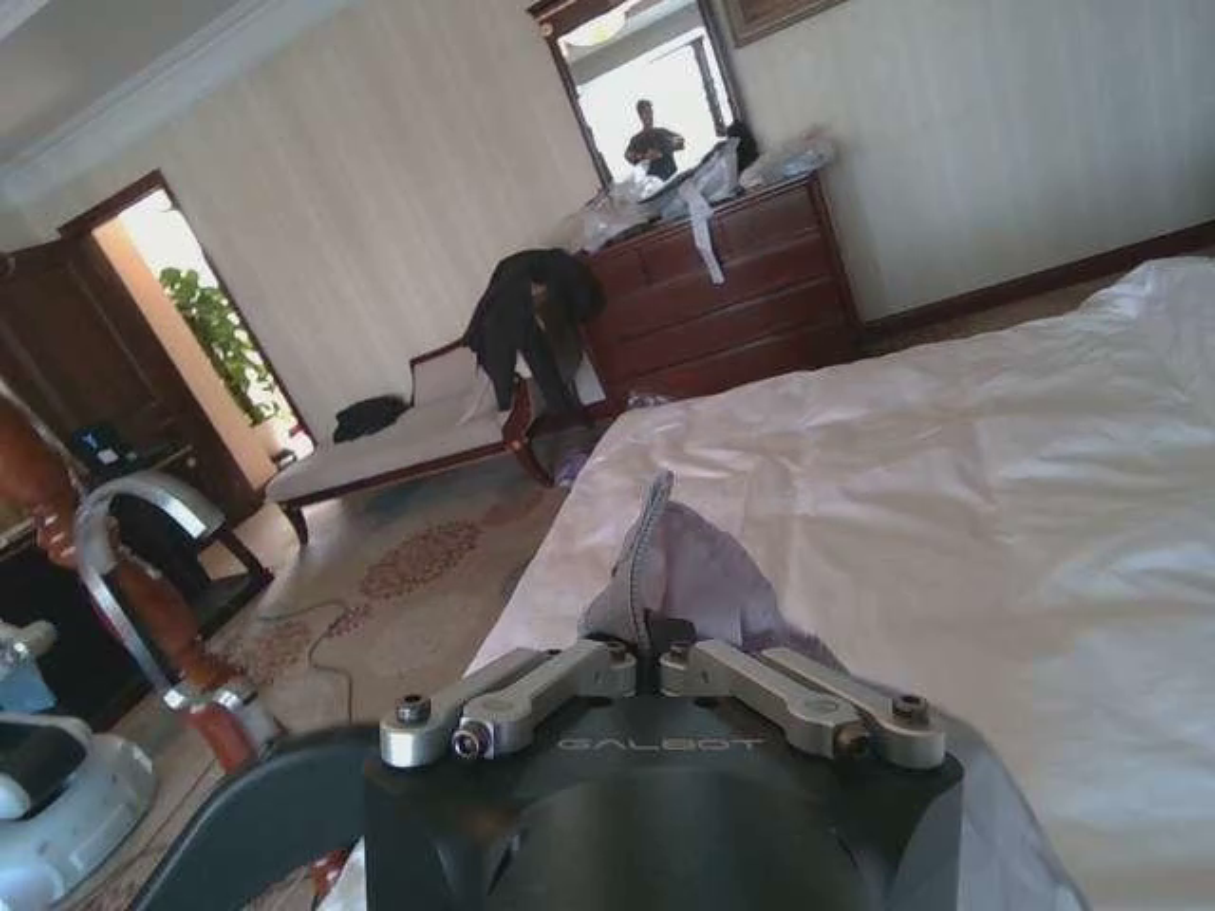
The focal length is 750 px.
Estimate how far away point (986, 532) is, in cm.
96.1
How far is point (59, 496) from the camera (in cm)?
83.8
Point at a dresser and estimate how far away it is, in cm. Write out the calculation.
Location: (680, 336)
Opposite edges: (585, 333), (842, 264)
Size in the image = √((842 - 585)² + (333 - 264)²) = 266 px
Actual size ≈ 113.1 cm
Depth = focal length × actual size / size in the image = 750 × 113.1 / 266 = 318.9 cm
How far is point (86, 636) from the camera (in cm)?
291.2
